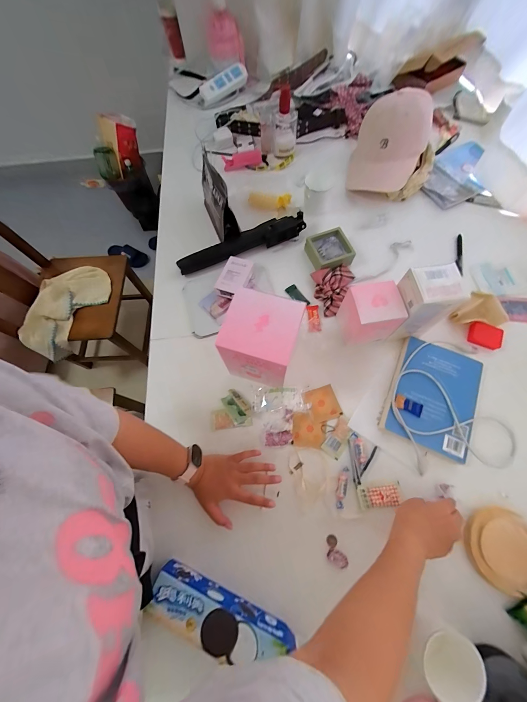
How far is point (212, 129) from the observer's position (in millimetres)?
844

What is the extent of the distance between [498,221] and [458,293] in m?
0.462

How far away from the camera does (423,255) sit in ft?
2.153

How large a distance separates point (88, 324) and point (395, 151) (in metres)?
1.186

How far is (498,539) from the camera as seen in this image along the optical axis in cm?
43.1

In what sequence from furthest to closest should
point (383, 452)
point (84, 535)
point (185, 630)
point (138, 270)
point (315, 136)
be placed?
point (138, 270), point (315, 136), point (383, 452), point (185, 630), point (84, 535)

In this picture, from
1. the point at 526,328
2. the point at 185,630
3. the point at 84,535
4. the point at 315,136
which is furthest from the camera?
the point at 315,136

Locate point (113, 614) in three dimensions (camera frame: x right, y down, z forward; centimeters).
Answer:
(-11.4, 20.1, 20.1)

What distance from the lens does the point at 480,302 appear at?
585 millimetres

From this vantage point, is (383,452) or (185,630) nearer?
(185,630)

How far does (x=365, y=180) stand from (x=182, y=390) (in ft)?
2.413

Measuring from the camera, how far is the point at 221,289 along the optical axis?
60.9 cm

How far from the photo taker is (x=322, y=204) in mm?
687

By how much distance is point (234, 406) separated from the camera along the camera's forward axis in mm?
539

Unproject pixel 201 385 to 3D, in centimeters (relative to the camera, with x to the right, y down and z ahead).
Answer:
(-13.7, 7.5, 57.9)

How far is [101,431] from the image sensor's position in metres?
0.313

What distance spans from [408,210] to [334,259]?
11.00 inches

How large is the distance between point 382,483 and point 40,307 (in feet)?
4.126

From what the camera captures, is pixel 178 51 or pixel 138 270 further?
pixel 138 270

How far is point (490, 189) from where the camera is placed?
71.1cm

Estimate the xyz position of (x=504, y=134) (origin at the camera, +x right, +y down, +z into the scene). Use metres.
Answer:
(0.610, -0.548, 0.665)

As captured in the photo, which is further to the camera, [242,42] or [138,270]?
[138,270]

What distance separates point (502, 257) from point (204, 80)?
1104 mm
